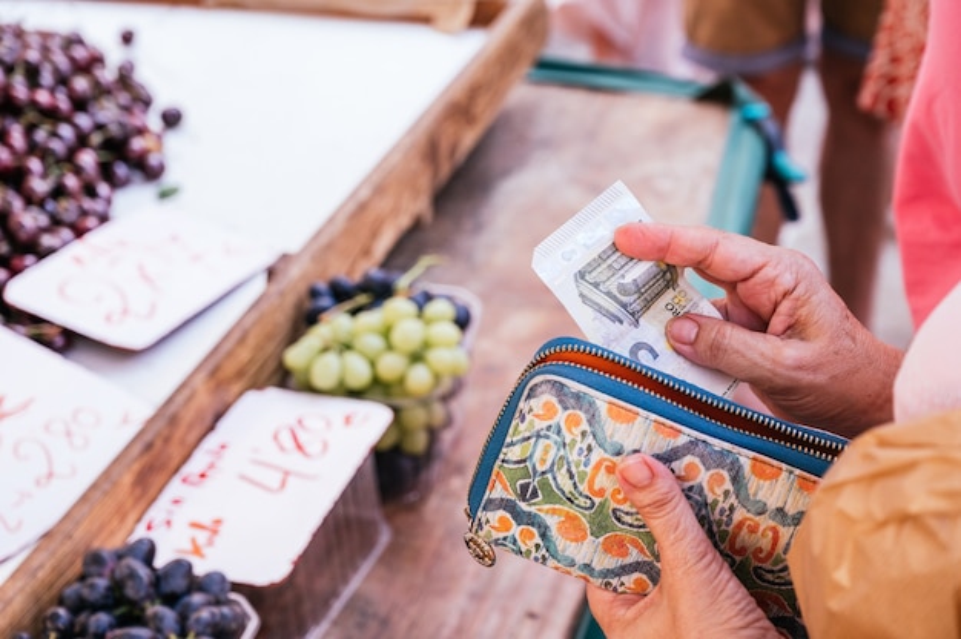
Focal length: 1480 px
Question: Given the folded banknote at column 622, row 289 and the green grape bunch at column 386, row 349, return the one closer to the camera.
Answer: The folded banknote

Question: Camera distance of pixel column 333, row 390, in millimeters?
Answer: 832 mm

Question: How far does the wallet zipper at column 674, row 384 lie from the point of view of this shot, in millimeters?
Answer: 644 mm

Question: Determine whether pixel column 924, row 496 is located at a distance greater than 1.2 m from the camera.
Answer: No

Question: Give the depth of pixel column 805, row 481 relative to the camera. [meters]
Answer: 0.638 m

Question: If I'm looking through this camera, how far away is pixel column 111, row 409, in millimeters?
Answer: 778 mm

